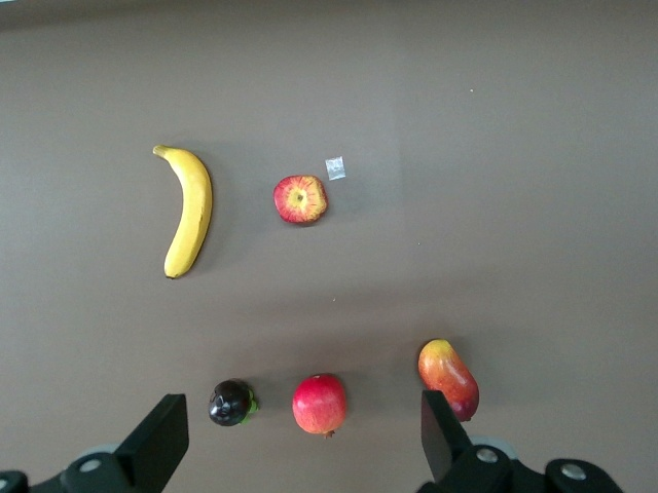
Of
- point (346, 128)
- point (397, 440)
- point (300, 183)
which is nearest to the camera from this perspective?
point (300, 183)

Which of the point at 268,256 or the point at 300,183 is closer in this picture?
the point at 300,183

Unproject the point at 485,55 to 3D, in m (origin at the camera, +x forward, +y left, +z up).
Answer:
(0.541, -0.210, 0.267)

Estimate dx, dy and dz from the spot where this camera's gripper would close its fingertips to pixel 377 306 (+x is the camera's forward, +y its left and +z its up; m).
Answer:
(0.418, -0.077, -0.019)

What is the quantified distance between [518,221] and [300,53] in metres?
0.386

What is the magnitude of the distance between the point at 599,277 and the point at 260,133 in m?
0.525

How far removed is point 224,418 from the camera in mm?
552

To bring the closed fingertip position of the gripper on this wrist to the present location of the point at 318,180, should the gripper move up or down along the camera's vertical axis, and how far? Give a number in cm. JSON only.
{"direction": "up", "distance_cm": 15.6}

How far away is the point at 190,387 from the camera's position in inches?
24.02

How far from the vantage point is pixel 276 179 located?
1.879 feet

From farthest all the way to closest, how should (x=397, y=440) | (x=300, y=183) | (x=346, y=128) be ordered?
(x=397, y=440) > (x=346, y=128) > (x=300, y=183)

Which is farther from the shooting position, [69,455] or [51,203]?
[69,455]

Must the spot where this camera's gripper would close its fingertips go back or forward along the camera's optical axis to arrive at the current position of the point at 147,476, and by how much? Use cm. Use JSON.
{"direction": "back", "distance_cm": 4.3}

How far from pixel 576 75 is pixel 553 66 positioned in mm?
33

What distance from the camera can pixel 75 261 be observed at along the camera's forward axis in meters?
0.599

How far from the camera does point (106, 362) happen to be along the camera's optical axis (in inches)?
24.12

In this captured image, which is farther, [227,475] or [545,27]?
[227,475]

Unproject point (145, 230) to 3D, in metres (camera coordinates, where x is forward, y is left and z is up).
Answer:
(0.589, 0.277, 0.030)

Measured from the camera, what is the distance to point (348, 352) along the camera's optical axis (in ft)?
1.942

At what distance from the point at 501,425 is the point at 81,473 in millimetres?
620

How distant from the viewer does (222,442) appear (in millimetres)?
616

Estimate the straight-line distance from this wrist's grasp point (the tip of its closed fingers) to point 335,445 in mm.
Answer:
503

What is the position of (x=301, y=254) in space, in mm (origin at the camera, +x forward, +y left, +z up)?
(581, 44, -5)

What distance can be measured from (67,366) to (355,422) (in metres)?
0.456

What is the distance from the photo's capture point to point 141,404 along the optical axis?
0.617m

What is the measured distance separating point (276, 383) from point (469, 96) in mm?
501

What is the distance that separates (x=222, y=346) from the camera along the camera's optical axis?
1.971 ft
